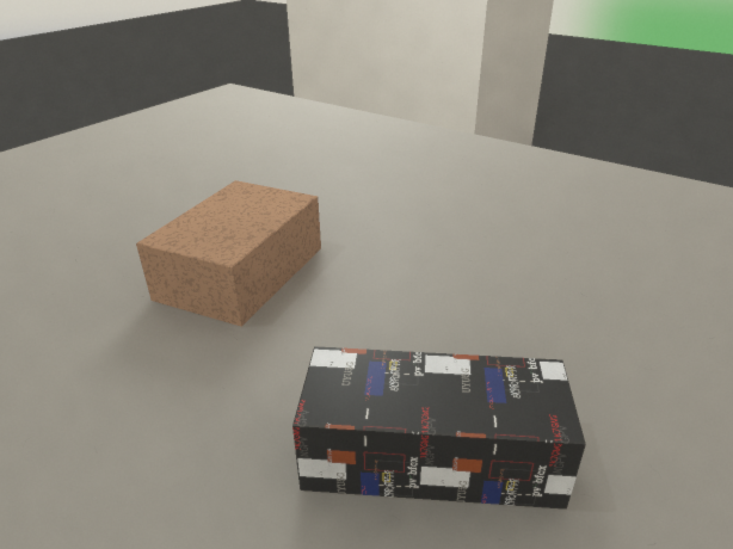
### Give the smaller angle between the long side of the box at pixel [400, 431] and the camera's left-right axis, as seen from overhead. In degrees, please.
about 6°

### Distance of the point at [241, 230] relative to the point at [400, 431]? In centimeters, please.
about 23 cm

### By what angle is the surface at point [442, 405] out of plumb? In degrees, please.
about 90°

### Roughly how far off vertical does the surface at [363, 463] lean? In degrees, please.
about 0°

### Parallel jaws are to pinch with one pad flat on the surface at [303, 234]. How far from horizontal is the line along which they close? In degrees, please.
about 0°

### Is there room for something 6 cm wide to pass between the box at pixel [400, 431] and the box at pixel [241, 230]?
yes

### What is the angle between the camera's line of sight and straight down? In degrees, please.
about 57°

